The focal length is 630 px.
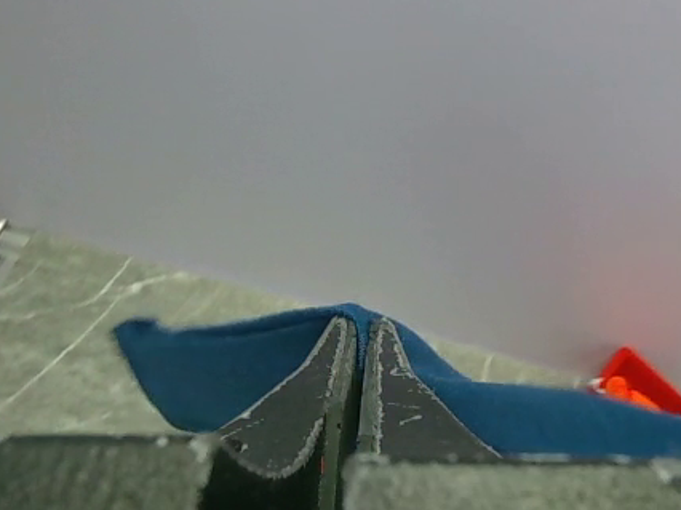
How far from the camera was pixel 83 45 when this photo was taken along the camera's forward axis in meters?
0.626

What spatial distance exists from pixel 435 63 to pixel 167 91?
0.898 ft

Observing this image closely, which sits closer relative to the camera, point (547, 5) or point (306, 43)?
point (547, 5)

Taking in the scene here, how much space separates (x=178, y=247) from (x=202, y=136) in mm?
175

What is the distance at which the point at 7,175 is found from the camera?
0.748 m

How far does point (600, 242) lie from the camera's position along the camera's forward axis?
747mm

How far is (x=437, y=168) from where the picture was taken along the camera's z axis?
27.18 inches

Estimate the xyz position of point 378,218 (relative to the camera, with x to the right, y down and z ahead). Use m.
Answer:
(0.046, -0.044, 0.748)

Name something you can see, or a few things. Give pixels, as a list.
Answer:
- cloth (221, 368)

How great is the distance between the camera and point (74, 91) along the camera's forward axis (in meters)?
0.663

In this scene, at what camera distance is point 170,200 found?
0.755m

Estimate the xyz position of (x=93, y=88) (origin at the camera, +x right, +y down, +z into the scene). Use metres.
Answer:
(-0.251, -0.169, 0.658)

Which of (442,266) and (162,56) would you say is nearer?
(162,56)

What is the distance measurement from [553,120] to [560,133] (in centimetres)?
1.8

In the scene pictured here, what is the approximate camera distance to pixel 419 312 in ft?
2.825

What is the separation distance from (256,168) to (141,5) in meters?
0.201

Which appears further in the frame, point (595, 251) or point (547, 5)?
point (595, 251)

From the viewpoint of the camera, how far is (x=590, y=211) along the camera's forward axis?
71.4cm
